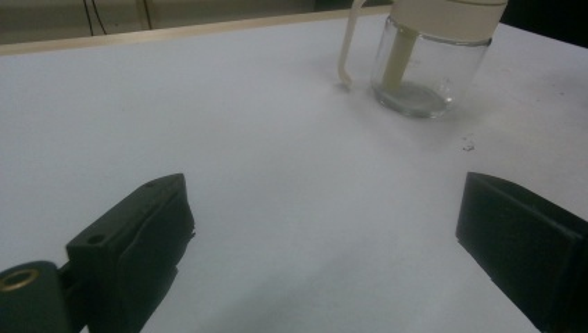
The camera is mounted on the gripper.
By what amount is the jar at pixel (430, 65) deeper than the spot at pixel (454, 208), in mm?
46 mm
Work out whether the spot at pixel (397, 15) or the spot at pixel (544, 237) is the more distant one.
the spot at pixel (397, 15)
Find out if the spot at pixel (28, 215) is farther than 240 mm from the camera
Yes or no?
no
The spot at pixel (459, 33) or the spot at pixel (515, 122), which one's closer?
the spot at pixel (459, 33)
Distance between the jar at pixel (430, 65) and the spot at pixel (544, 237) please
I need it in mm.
209 mm
